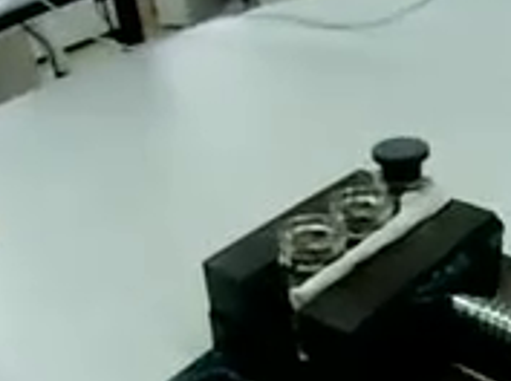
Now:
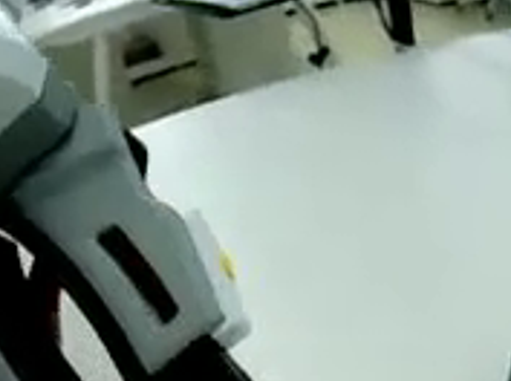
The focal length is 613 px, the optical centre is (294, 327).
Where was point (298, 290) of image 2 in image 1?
[6, 280]
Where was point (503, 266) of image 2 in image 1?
[218, 210]
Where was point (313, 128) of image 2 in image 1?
[32, 134]
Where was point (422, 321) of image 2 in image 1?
[132, 279]
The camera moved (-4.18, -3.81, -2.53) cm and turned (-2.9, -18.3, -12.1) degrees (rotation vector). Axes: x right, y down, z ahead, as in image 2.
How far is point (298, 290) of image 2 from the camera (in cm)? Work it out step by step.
Match in image 1: (6, 280)
Lens distortion: too large to triangulate
Depth by eye ≈ 33.3 cm
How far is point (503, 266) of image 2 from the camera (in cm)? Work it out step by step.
Match in image 1: (218, 210)
Lens distortion: too large to triangulate
Depth by eye ≈ 32.0 cm
